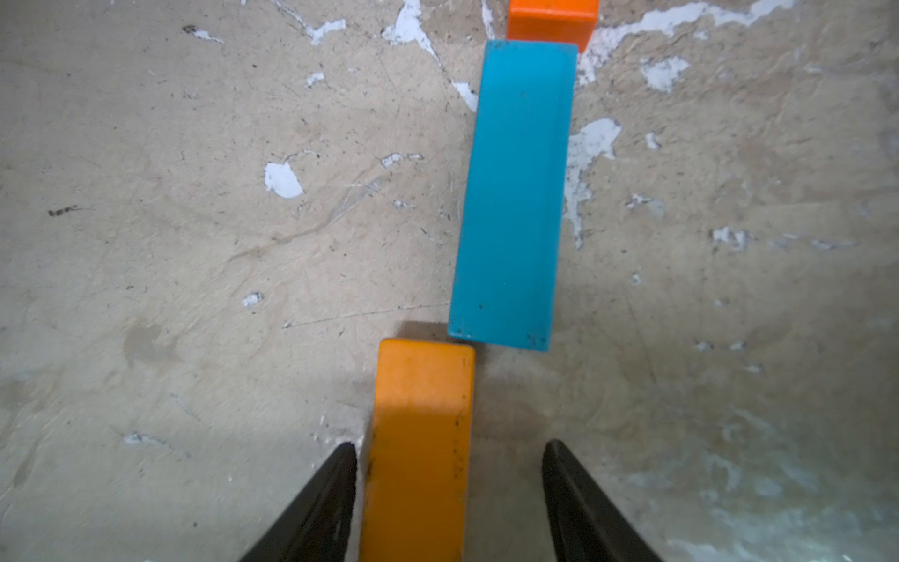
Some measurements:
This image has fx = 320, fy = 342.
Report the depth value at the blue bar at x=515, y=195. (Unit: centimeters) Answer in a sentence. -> From where the picture was taken, the blue bar at x=515, y=195 is about 9.5 cm away.
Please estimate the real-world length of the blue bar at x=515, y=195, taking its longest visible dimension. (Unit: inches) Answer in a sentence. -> Along its longest axis, the blue bar at x=515, y=195 measures 3.5 in.
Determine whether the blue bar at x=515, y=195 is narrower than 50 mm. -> yes
